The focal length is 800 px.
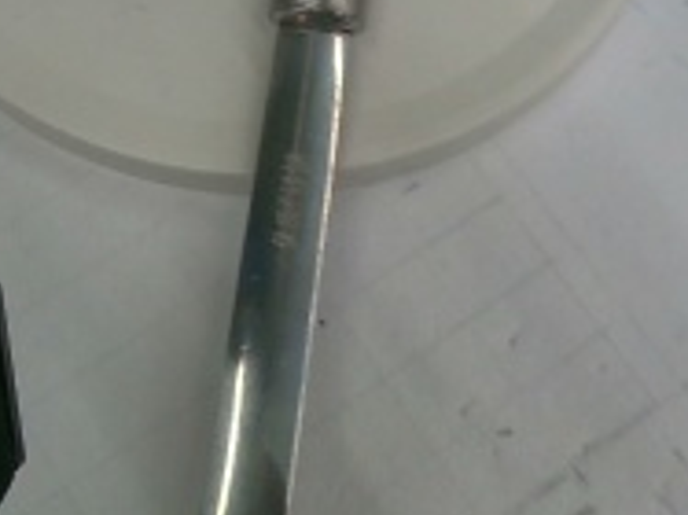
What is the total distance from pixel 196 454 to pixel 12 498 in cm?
4.0

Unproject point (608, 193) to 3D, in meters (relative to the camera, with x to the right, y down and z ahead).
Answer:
(0.062, -0.015, 0.193)

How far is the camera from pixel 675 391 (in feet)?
0.599

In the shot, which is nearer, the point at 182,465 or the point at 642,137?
the point at 182,465

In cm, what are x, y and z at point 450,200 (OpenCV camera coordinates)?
(2.5, -1.3, 19.0)

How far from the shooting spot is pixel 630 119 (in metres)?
0.197

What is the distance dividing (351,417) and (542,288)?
5.3cm

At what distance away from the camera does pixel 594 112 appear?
19.7 centimetres

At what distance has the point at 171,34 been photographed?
18.3 cm

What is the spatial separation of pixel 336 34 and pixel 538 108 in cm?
5.2

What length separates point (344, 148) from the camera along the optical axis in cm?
18.0

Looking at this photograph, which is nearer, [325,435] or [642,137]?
[325,435]

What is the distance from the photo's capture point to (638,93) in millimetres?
199

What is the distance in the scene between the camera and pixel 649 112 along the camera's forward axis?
0.198m

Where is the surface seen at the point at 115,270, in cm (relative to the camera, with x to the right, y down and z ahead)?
(-5.2, 0.3, 18.1)

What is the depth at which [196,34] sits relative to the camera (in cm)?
18.4

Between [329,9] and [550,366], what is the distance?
95 mm

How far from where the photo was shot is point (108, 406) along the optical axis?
0.174 meters

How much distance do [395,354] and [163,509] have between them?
0.061 metres

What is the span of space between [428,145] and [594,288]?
5.1cm
